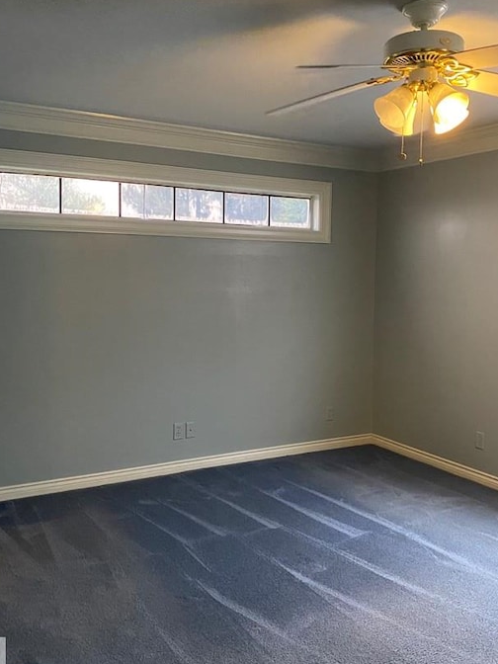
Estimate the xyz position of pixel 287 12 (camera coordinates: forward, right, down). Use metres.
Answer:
(2.44, 0.14, -1.21)

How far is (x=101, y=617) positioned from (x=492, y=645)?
161cm

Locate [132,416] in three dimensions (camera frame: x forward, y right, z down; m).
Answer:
(4.61, -0.81, 0.59)

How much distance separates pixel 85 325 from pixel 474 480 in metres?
2.91

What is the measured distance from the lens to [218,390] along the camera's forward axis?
492 centimetres

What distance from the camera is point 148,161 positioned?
450 centimetres

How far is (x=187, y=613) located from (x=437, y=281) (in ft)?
10.2

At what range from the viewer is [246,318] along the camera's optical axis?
4988 mm

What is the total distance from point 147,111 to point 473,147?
7.40 ft

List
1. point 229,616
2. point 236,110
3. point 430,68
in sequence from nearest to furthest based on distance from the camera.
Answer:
point 430,68
point 229,616
point 236,110

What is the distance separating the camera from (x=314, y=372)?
5314 millimetres

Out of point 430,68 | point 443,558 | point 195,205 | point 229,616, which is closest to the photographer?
point 430,68

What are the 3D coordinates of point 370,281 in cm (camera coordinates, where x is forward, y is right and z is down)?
(555, 104, -44)

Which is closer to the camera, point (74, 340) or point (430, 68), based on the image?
point (430, 68)

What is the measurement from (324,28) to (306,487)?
9.68 feet

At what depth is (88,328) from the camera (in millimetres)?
4400

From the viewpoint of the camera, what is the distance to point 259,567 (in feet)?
10.7

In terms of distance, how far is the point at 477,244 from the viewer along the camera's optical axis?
454 centimetres

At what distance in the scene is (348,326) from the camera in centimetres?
547

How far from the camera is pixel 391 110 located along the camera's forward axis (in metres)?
2.50

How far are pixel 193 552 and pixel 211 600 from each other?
50cm

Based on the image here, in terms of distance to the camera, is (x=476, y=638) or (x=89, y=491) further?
(x=89, y=491)

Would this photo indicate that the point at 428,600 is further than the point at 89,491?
No
